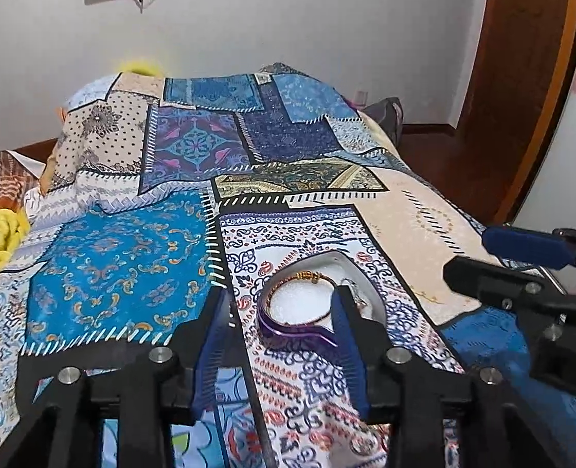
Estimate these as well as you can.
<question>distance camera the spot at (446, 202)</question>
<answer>about 0.435 meters</answer>
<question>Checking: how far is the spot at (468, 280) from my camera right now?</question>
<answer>about 0.126 meters</answer>
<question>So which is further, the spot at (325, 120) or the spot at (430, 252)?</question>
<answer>the spot at (325, 120)</answer>
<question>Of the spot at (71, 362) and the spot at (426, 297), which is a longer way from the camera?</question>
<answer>the spot at (426, 297)</answer>
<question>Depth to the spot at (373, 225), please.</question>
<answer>about 0.374 meters</answer>
